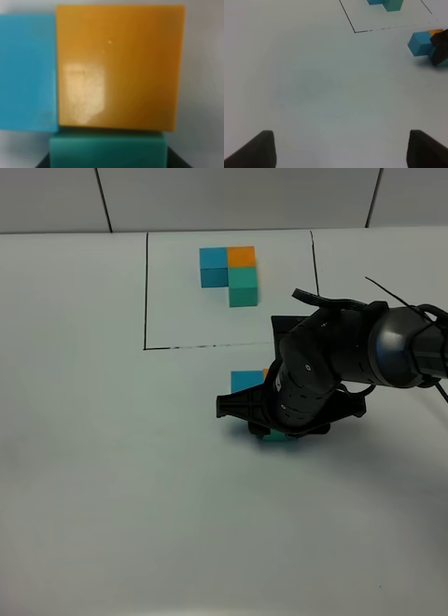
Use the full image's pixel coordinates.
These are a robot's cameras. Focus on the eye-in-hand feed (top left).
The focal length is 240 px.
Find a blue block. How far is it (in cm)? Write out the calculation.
Position in the image: (12, 71)
Opposite edges: (14, 15), (14, 129)
Apparent size = 129 - 15 = 114 px
True size ≈ 3.8 cm
Depth = focal length · true size / apparent size = 240 · 3.8 / 114 = 8.0 cm
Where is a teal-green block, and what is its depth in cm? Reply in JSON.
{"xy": [107, 159], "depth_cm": 8.3}
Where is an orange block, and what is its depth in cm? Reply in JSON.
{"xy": [117, 66], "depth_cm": 7.6}
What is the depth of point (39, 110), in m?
0.081
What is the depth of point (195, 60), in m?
0.108
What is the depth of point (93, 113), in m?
0.079
